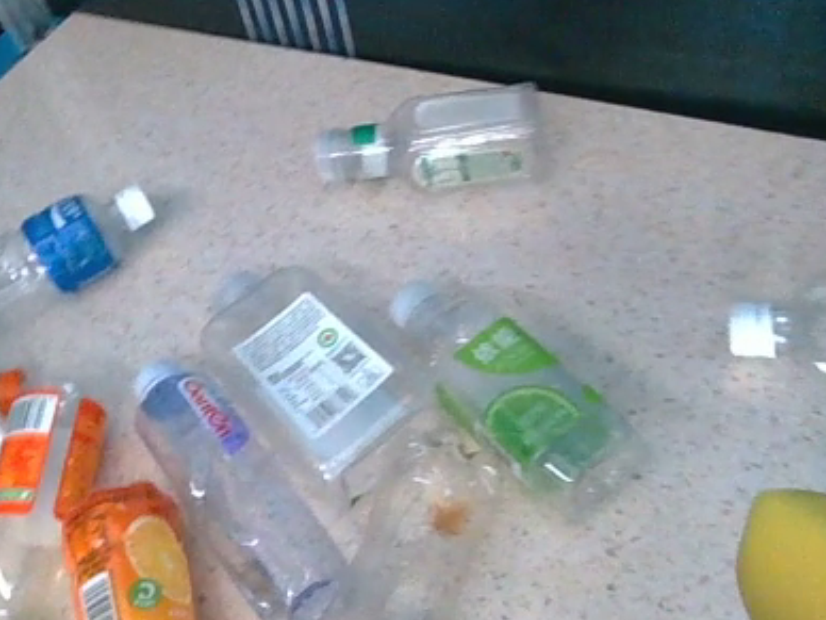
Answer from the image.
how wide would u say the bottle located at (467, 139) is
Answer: I'd say 6.6 cm.
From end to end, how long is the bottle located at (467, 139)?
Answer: 15.6 cm end to end.
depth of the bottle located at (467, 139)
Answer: I'd say 57.9 cm.
